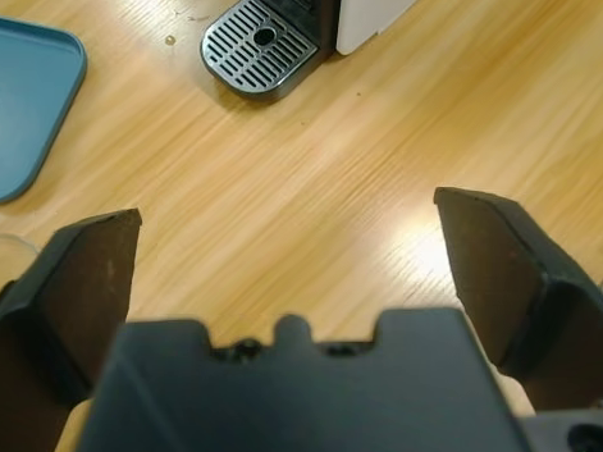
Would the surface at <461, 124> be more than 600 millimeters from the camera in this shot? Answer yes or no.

no

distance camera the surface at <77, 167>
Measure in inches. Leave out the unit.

12.6

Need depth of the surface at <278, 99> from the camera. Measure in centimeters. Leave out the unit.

33.1

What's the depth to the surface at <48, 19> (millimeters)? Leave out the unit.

360

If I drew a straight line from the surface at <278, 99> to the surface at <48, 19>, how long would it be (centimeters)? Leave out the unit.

24.2

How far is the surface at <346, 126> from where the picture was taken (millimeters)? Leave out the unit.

329

